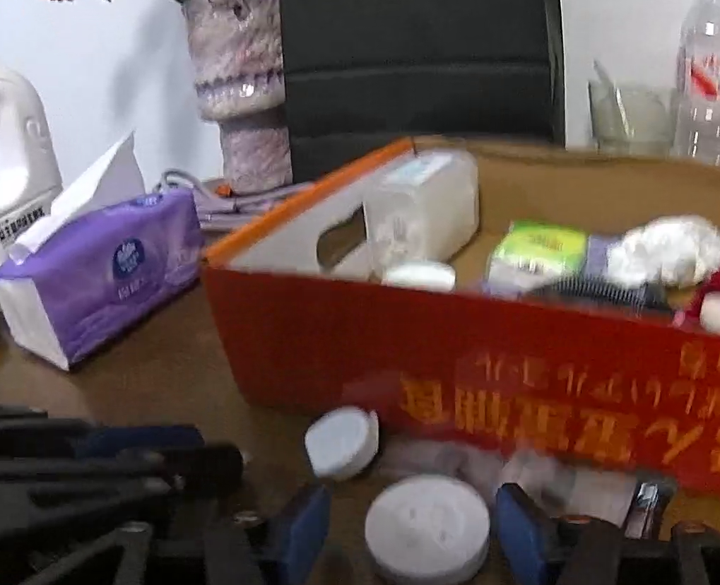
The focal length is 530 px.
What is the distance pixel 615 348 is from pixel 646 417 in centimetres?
2.8

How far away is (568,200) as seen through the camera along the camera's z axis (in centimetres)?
33.8

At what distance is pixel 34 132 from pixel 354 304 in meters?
0.406

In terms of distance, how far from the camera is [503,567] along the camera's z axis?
0.463 ft

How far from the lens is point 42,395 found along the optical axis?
275 mm

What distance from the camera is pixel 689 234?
0.864ft

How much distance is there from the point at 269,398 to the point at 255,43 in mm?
419

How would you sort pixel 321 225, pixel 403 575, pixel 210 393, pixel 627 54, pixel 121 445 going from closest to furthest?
1. pixel 403 575
2. pixel 121 445
3. pixel 210 393
4. pixel 321 225
5. pixel 627 54

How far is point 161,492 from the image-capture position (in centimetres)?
12.8

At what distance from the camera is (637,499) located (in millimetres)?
147

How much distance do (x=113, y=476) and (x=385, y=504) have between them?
87 mm

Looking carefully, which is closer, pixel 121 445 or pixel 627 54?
pixel 121 445

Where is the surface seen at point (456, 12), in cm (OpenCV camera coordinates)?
(7.3, -23.5, 38.7)

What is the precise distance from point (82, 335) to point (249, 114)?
332 mm

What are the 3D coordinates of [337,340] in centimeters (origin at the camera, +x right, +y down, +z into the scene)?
(-0.8, 1.7, 19.0)

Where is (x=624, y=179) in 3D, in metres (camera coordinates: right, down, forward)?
(0.174, -0.081, 0.314)

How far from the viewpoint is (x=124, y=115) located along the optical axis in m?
0.796

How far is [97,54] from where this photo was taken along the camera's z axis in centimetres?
76.6

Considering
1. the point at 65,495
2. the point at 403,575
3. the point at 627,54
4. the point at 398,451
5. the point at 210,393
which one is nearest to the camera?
the point at 65,495

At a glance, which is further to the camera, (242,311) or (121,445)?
(242,311)

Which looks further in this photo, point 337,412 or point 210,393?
point 210,393

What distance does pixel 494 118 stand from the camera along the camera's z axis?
1.351 ft

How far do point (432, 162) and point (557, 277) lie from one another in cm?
11.2
